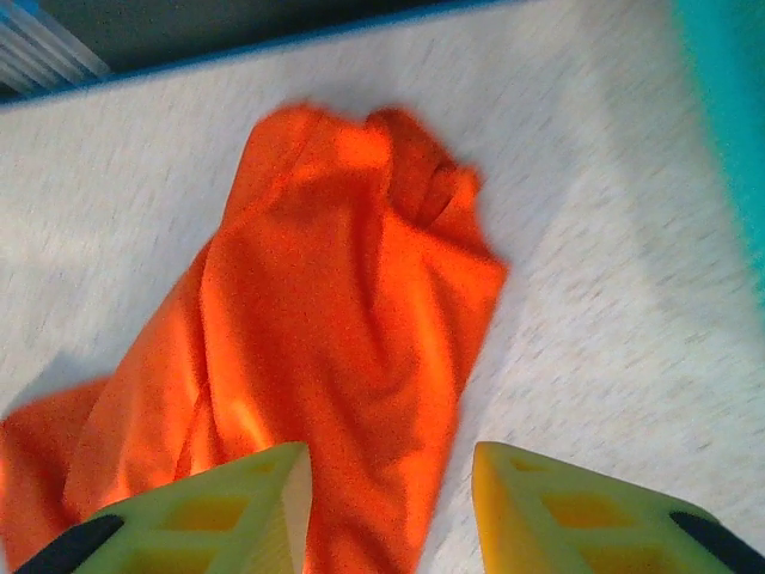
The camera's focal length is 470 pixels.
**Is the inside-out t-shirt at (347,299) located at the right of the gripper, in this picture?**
No

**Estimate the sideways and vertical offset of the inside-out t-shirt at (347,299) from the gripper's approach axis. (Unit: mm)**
Left by 29 mm, then down by 79 mm

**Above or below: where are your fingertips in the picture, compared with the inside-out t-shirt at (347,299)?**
Below

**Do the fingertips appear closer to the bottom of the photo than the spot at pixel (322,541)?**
No

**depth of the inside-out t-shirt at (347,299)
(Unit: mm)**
331 mm

